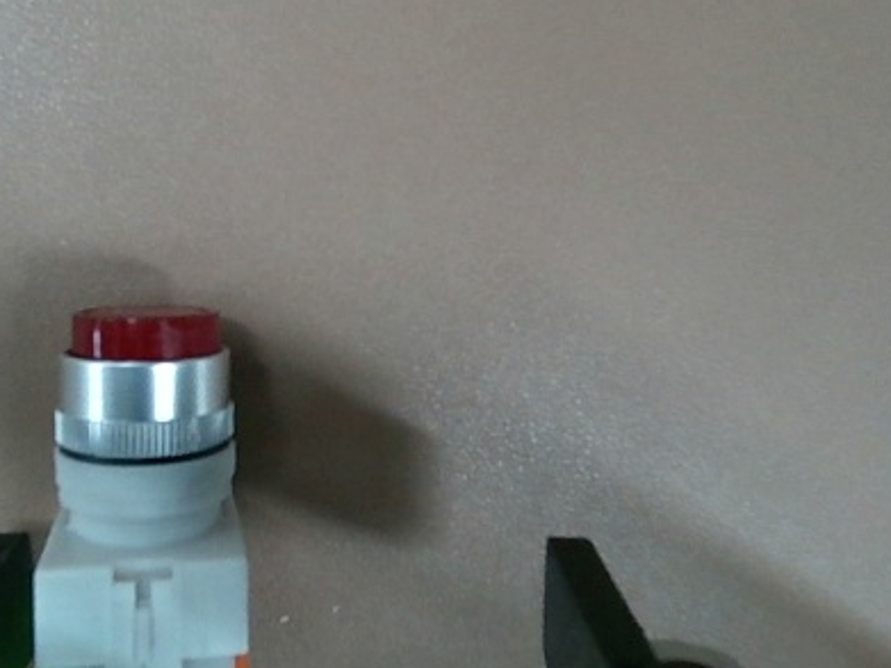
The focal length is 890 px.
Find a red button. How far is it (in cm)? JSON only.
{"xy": [144, 555], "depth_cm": 13.0}
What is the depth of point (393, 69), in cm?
16.5
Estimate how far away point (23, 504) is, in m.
0.156
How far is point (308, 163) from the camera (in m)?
0.162
